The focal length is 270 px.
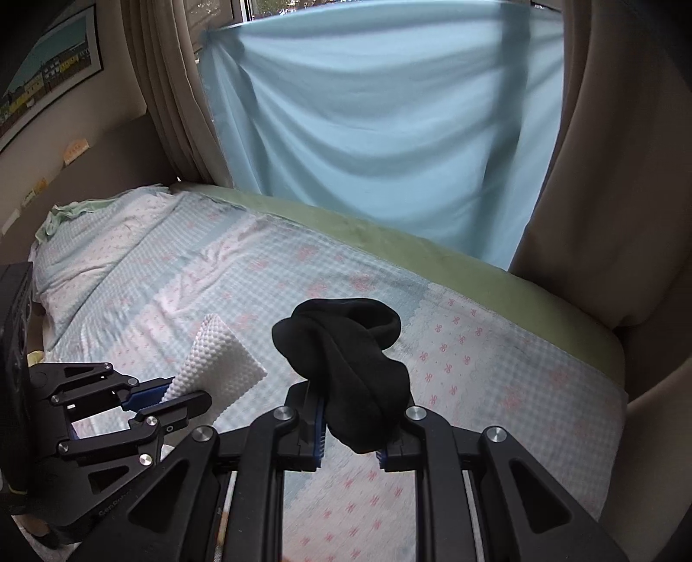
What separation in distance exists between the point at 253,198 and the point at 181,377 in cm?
80.7

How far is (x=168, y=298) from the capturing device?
582 millimetres

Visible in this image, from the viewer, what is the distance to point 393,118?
2.017ft

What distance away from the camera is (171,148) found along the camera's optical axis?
908 millimetres

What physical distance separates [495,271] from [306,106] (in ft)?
2.492

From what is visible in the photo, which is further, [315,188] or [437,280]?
[315,188]

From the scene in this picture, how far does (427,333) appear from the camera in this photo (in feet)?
1.501

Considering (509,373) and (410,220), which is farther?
(410,220)

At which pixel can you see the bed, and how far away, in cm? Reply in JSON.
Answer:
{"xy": [172, 276], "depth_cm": 63.2}

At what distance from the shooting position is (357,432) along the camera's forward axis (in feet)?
0.230

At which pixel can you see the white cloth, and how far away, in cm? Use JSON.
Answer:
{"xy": [216, 363], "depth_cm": 14.7}

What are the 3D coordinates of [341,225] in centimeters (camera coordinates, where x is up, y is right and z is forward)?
(17.8, -1.3, 66.5)

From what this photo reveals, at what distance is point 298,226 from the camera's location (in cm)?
66.8

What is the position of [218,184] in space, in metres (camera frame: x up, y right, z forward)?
(0.498, -0.576, 1.022)

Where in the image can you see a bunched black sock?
[346,341]

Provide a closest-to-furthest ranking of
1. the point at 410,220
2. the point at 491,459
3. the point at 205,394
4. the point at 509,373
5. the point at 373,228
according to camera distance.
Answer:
1. the point at 491,459
2. the point at 205,394
3. the point at 509,373
4. the point at 373,228
5. the point at 410,220

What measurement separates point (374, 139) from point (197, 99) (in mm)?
731

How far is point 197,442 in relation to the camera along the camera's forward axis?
61 mm

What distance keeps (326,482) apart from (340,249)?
477mm

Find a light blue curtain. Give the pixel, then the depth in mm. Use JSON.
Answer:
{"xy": [389, 129], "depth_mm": 647}

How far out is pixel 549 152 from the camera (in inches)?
17.10
